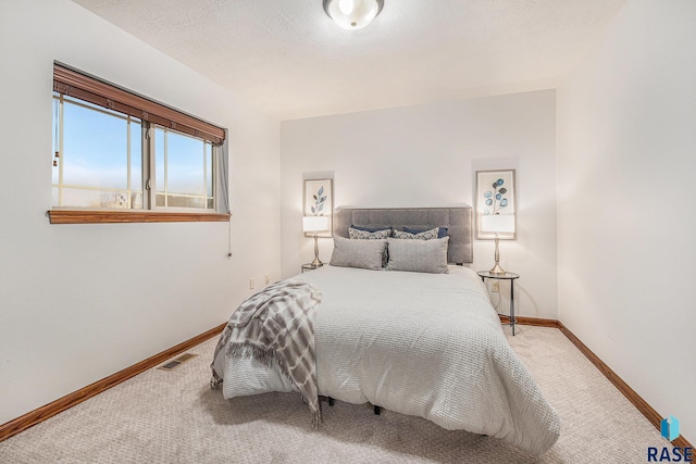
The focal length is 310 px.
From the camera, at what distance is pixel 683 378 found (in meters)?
1.50

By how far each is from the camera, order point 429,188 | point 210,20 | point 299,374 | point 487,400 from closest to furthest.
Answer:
1. point 487,400
2. point 299,374
3. point 210,20
4. point 429,188

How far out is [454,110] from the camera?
3480 mm

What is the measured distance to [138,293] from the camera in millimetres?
2342

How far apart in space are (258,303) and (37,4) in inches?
84.4

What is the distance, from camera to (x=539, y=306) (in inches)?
131

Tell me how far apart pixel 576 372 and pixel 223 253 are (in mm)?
3243

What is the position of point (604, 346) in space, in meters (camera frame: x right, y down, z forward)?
(1.90, 0.85, 2.29)

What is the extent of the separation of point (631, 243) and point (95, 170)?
3.66m

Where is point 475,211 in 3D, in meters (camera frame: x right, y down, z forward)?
(1.43, -0.23, 3.45)

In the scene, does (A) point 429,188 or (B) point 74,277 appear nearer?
(B) point 74,277

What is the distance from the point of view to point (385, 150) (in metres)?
3.75

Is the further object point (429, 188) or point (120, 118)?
point (429, 188)

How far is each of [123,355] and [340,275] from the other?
1.72 metres

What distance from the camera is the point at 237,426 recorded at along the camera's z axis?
170cm

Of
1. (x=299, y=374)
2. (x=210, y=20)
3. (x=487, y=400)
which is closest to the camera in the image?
(x=487, y=400)

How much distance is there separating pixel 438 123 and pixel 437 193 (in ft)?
2.66

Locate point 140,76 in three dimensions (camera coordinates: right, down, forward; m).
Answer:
(-1.60, -1.20, 2.37)

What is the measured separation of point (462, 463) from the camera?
144 cm

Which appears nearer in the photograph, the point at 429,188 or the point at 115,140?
the point at 115,140

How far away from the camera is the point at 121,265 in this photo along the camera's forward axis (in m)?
2.22

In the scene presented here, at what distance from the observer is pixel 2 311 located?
1.62m

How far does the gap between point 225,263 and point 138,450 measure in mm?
1884
